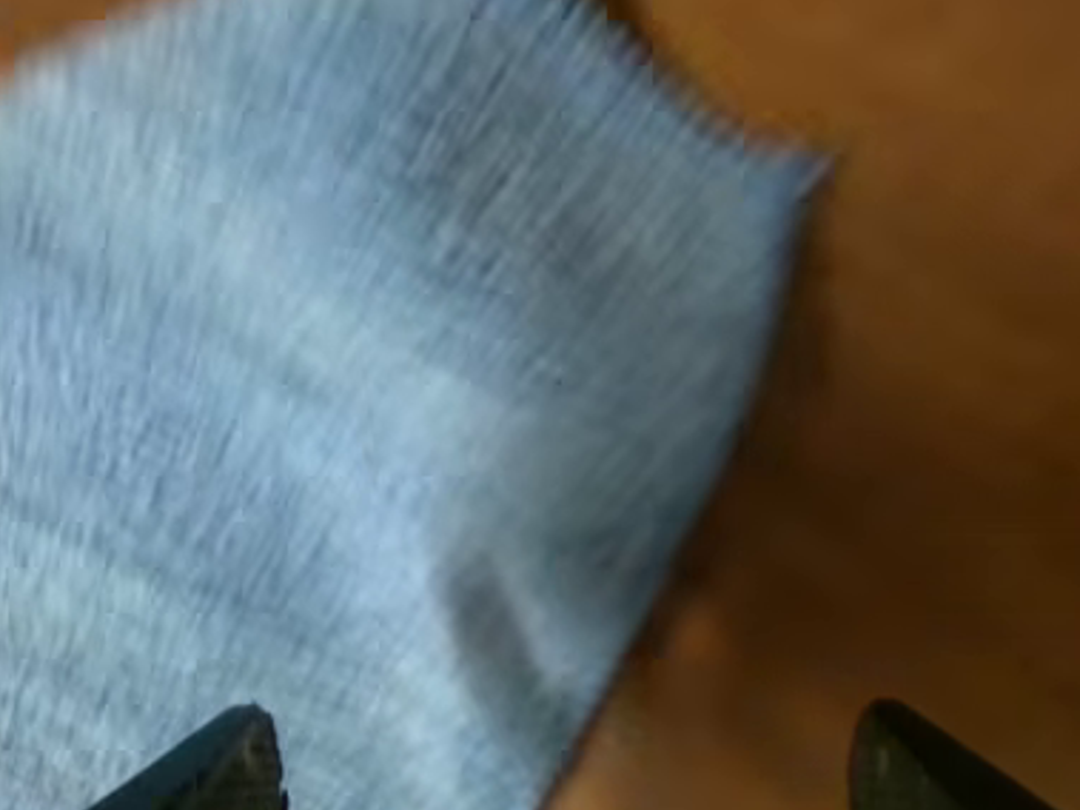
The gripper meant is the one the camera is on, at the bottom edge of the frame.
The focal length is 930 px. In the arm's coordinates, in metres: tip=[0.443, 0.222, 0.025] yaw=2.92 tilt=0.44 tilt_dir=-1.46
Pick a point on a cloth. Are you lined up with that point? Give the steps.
Cloth: pixel (209, 409)
Where the gripper would land: (589, 685)
Gap right in the image ≈ -0.056 m
Gap up in the image ≈ 0.039 m
Image right, in the arm's axes = (cos(yaw), sin(yaw)) = (cos(2.92), sin(2.92)) = (-0.976, 0.220)
Image up, in the arm's axes = (-sin(yaw), cos(yaw)) = (-0.220, -0.976)
Move = gap right × image right + gap up × image up = -0.056 × (-0.976, 0.220) + 0.039 × (-0.220, -0.976) = (0.046, -0.050) m
New position = tip + move = (0.443, 0.222) + (0.046, -0.050) = (0.489, 0.172) m
Distance to move = √(0.046² + (-0.050)²) = 0.068 m
Lined up (within 0.02 m)? 0.068 ≥ 0.02, so no
